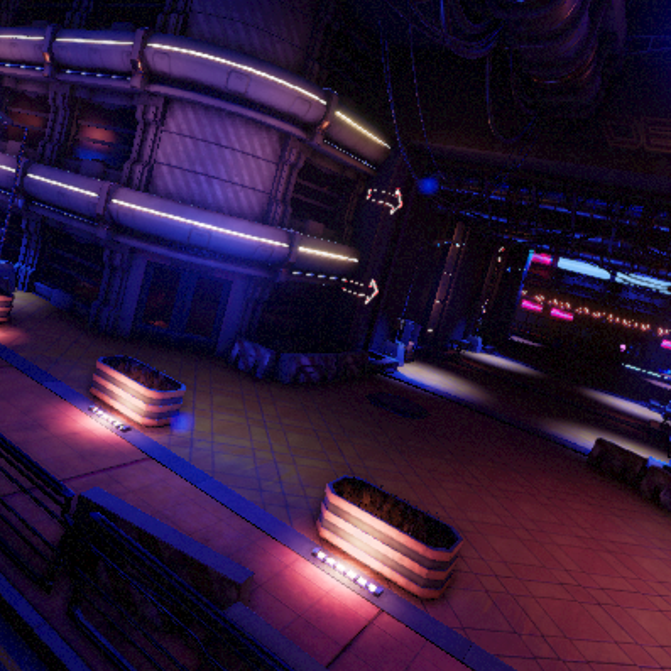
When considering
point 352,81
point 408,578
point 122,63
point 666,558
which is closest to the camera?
point 408,578

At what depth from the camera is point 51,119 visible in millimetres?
18840

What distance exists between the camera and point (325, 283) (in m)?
20.9

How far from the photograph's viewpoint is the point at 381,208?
21403 mm

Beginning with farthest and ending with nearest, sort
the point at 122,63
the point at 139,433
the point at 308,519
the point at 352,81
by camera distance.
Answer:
the point at 352,81, the point at 122,63, the point at 139,433, the point at 308,519

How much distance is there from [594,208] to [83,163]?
18969 millimetres

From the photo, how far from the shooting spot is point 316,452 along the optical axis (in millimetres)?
12790

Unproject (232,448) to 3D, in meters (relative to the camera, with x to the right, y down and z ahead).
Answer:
(-2.20, 2.36, 11.70)

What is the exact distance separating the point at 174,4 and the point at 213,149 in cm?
472

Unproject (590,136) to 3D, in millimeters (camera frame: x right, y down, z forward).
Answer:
(8324, -6554, 17352)

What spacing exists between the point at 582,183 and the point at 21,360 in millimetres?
19349

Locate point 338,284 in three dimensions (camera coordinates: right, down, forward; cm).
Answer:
(11, -211, 2178)

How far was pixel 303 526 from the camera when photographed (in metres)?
9.54

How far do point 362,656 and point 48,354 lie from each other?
437 inches

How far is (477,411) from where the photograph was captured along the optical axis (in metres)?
20.6

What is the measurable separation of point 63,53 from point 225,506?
16.3 m

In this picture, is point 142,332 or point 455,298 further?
point 455,298

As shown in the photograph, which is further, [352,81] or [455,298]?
[455,298]

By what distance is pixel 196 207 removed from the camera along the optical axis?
15.8 meters

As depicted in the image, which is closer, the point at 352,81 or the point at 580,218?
the point at 352,81

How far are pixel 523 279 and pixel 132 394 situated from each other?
4229 cm

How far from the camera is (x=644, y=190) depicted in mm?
18924

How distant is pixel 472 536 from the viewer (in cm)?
1092
